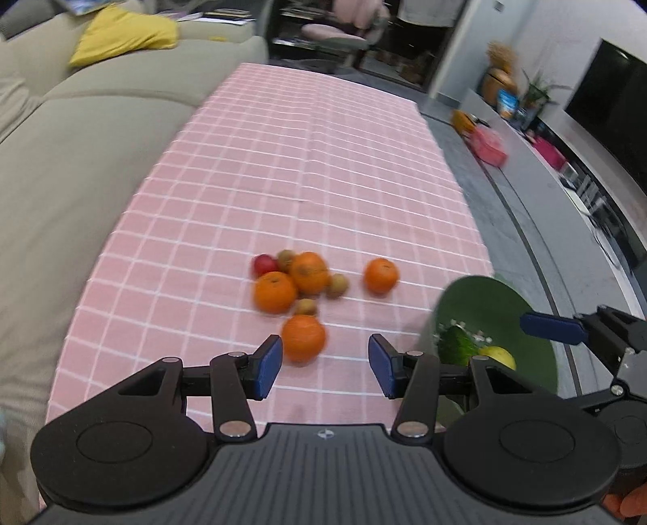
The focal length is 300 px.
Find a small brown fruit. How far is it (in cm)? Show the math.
Location: (338, 285)
Edges: (334, 298), (342, 274)
Span in pixels = √((342 − 334)² + (298 − 274)²) = 25 px
Real span ≈ 2.8 cm
Depth = focal length × real span ÷ span in pixels = 300 × 2.8 ÷ 25 = 33.6 cm
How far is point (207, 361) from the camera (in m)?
0.273
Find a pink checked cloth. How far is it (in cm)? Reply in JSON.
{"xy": [302, 161], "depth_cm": 51.0}
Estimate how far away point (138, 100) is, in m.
0.549
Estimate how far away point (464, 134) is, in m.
2.039
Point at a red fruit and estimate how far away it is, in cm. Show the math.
Location: (263, 263)
Edges: (252, 268), (276, 260)
Span in pixels = √((276 − 252)² + (268 − 260)²) = 25 px
Real span ≈ 2.8 cm
Depth = focal length × real span ÷ span in pixels = 300 × 2.8 ÷ 25 = 33.6 cm
